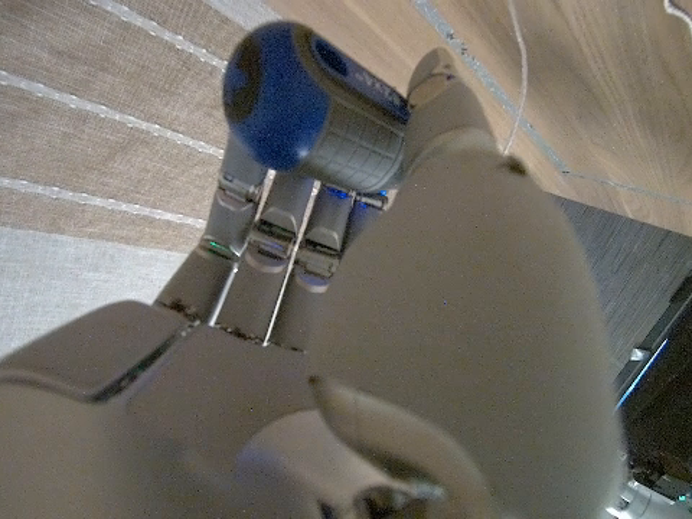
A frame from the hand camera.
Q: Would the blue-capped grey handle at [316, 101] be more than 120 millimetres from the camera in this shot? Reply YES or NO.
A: NO
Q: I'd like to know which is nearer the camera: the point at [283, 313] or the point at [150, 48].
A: the point at [283, 313]
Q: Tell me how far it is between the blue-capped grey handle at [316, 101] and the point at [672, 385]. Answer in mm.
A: 2038 millimetres
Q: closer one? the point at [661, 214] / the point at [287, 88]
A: the point at [287, 88]
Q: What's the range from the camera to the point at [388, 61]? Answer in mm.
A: 456 millimetres
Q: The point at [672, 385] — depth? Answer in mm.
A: 1448 millimetres
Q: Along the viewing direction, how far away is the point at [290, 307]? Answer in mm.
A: 109 millimetres
